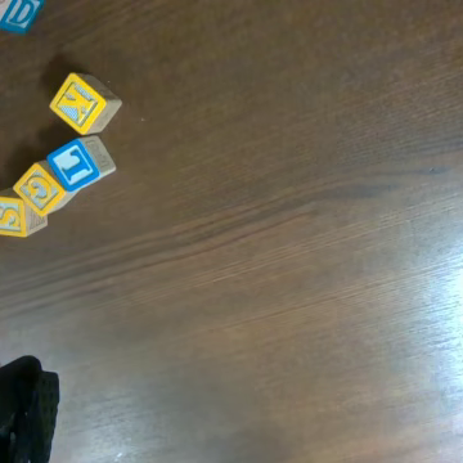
In image terms, is the yellow cube @ (x=39, y=188) left of the end effector?
Yep
Tell the distance of the fingers tips to the block @ (x=13, y=217). Round it.
29 centimeters
distance from camera to the yellow cube @ (x=39, y=188)? Round it.
31 centimeters
